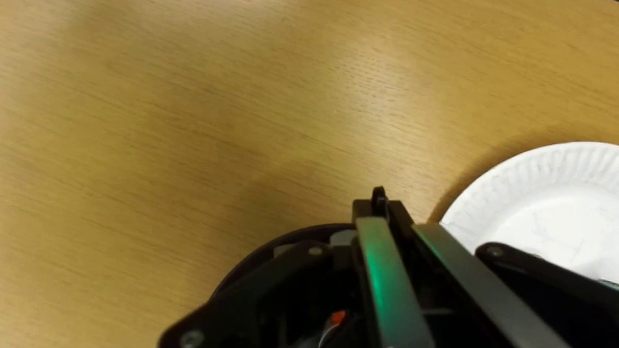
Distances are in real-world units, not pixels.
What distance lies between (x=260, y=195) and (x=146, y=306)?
0.114m

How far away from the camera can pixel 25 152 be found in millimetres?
270

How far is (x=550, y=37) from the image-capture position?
285mm

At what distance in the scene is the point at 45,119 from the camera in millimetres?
271

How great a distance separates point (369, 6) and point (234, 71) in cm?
11.1

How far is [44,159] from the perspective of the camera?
0.888 feet

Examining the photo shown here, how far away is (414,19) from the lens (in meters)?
0.282

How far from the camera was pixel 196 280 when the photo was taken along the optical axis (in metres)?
0.274

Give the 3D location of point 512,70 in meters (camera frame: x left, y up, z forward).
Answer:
(-0.153, 0.078, 0.285)

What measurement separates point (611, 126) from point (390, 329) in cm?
30.7

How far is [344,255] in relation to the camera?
0.127 meters

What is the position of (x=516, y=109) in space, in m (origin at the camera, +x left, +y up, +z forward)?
(-0.156, 0.049, 0.285)

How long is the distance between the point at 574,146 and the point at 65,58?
36.7cm

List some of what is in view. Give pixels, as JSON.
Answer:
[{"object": "slim all-black spoon", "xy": [378, 195]}]

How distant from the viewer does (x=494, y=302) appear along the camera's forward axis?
89 millimetres
